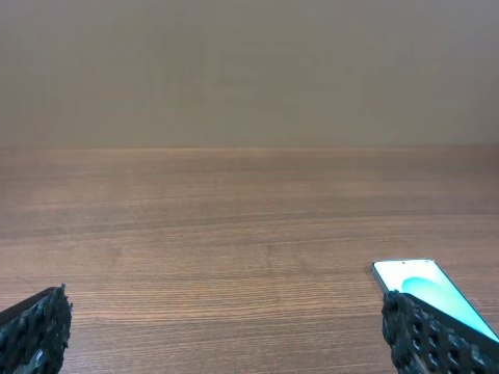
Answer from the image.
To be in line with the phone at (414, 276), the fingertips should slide 183 mm to the right.
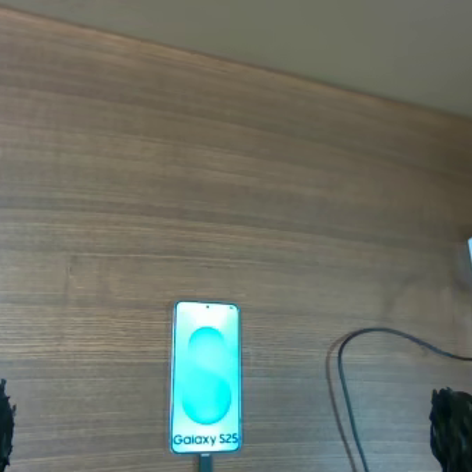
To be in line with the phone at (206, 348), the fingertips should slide 24 mm to the left.
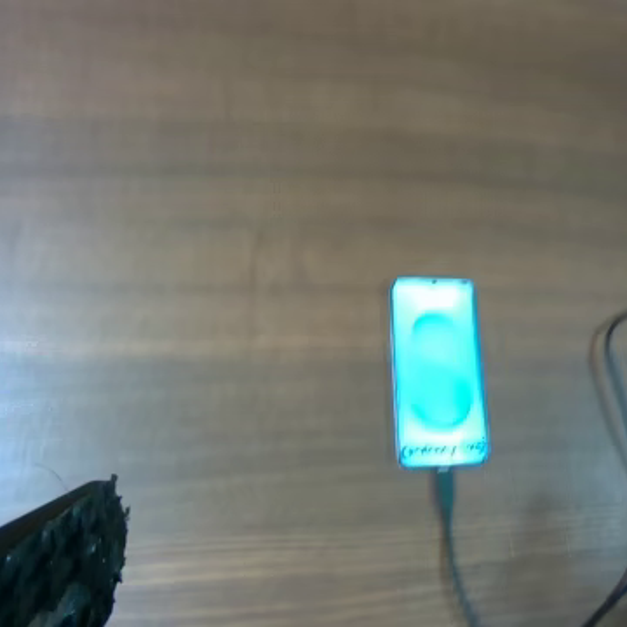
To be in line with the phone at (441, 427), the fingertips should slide 33 mm to the right.
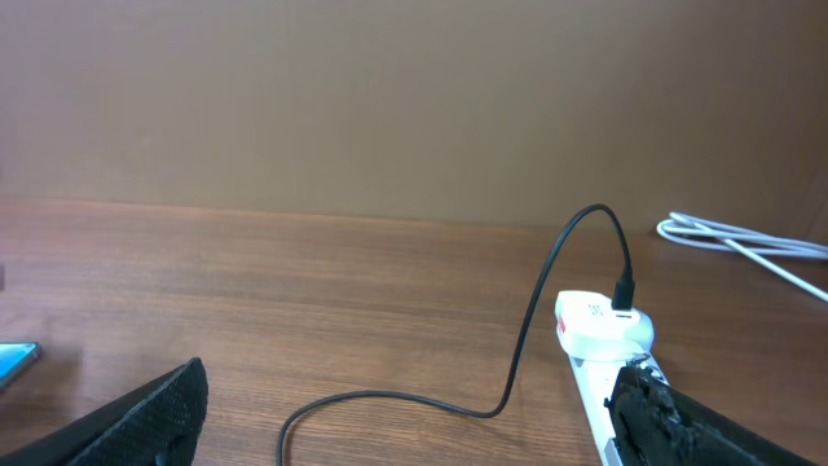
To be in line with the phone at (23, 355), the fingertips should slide 325 mm to the left.
